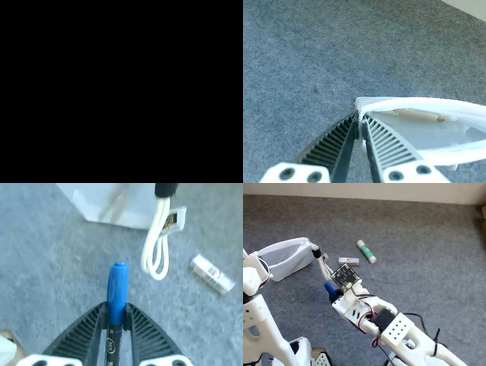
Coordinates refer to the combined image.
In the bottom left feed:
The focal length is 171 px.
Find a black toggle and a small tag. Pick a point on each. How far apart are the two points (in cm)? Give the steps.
Black toggle: at (165, 188), depth ≈ 13.3 cm
Small tag: at (175, 218), depth ≈ 16.4 cm
Offset across the image ≈ 2.1 cm
Depth offset = 16.4 − 13.3 = 3.1 cm
Total distance = √(offset across the image² + depth offset²) = √(2.1² + 3.1²) = 3.7 cm
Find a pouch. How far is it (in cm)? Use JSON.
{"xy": [109, 202], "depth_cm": 23.1}
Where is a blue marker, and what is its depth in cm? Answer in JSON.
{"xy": [116, 289], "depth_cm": 12.0}
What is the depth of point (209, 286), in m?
0.235
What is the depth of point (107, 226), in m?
0.282
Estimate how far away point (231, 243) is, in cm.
26.7
